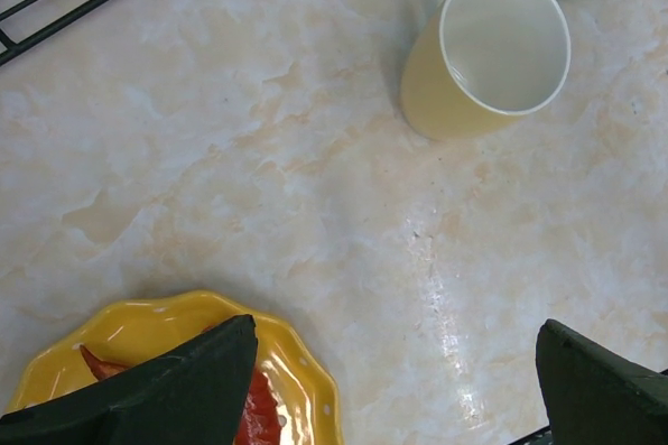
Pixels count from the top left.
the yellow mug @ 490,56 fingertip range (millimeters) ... 239
